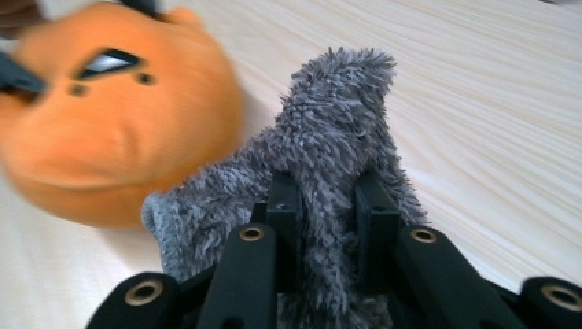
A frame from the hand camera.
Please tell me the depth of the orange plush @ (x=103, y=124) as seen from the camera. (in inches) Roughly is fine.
About 5 in
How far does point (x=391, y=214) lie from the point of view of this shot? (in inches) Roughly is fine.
About 3 in
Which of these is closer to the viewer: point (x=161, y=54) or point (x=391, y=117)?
Point (x=161, y=54)
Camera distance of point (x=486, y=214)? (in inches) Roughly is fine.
About 7 in
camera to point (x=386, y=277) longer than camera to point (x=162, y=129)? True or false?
False
